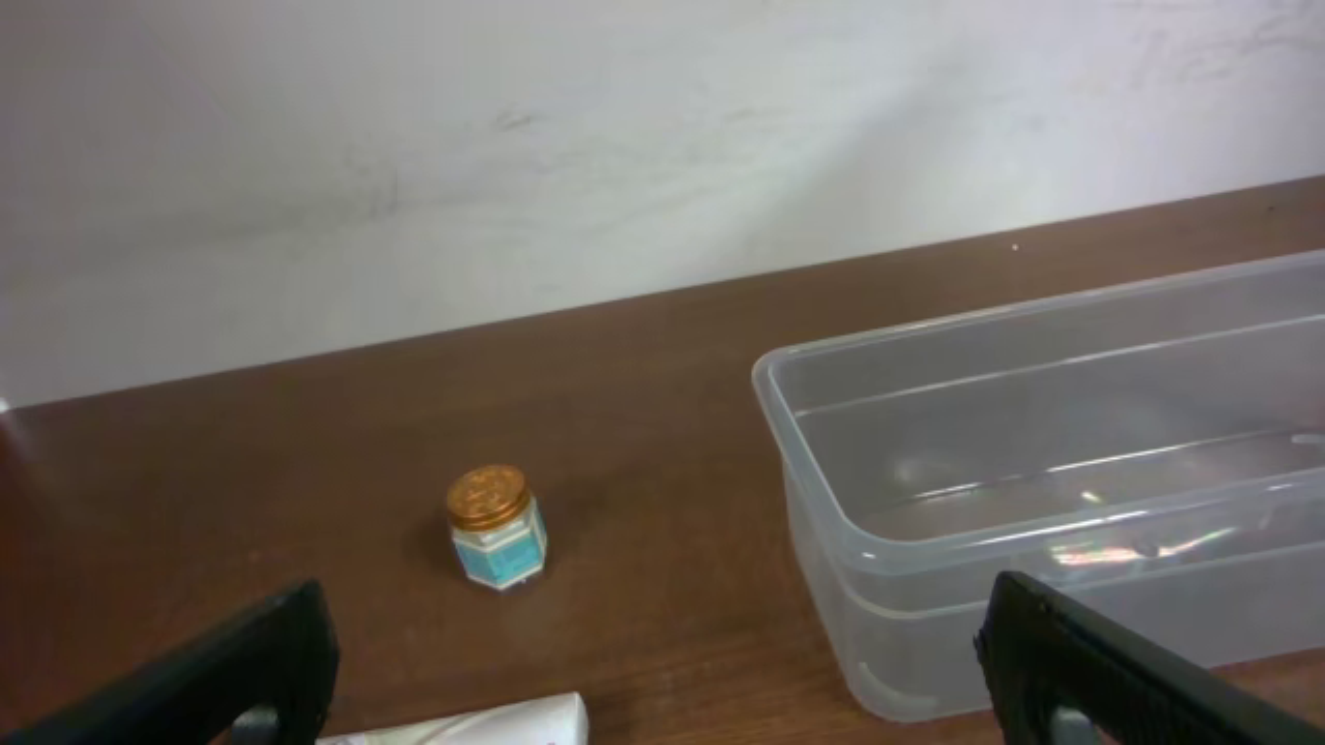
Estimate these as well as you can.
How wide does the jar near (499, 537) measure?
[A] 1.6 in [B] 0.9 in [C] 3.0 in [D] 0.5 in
A
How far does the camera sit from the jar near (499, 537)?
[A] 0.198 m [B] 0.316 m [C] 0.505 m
B
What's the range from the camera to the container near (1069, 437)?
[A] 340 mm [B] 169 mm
A
